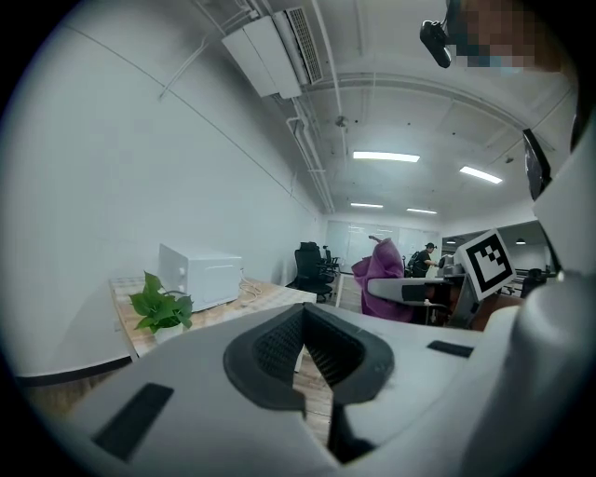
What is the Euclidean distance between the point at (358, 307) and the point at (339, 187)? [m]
4.374
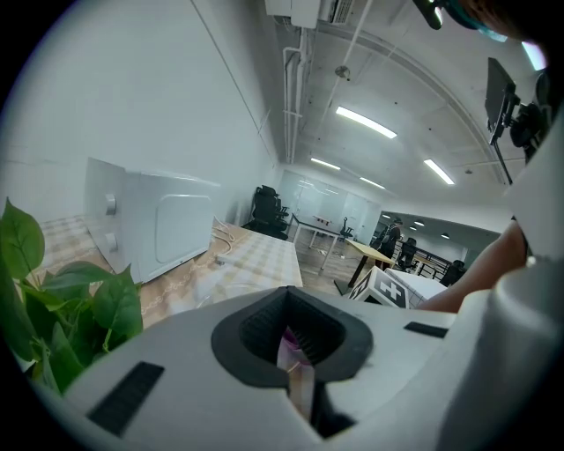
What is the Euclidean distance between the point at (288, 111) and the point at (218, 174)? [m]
1.927
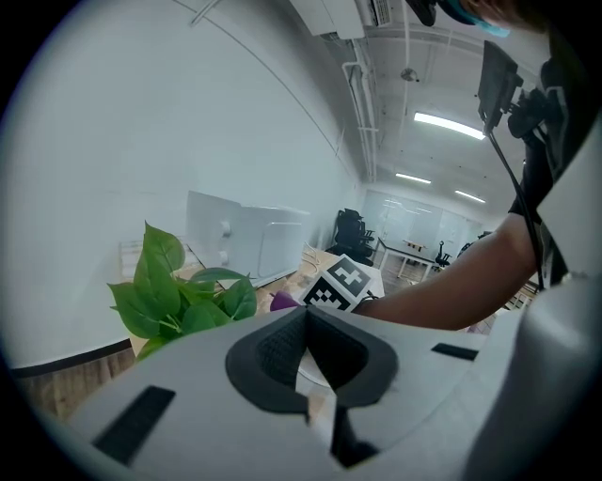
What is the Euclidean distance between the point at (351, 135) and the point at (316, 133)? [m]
1.726
